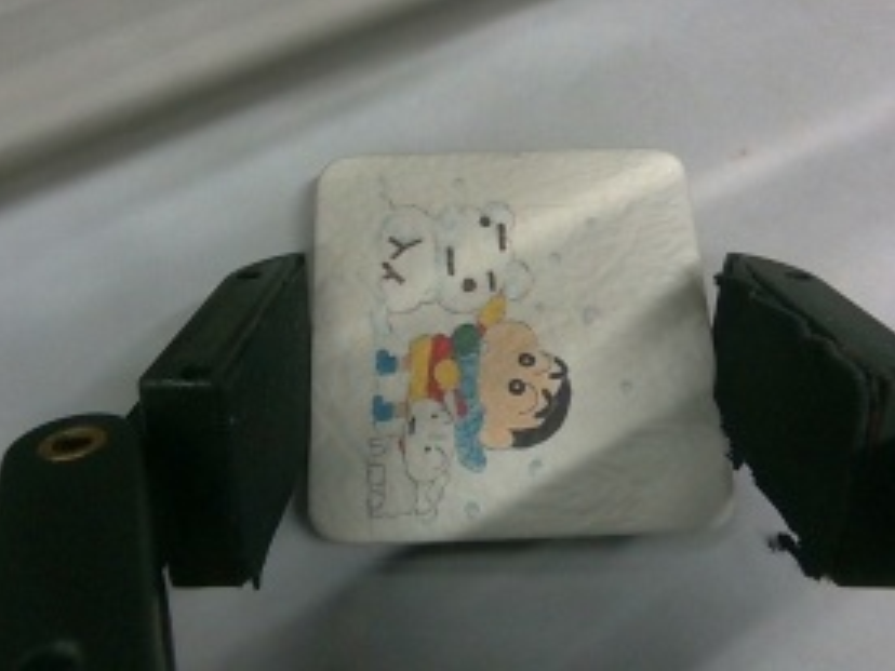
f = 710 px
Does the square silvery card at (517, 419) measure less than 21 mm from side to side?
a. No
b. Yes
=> a.
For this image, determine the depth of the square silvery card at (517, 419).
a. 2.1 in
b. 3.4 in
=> b.
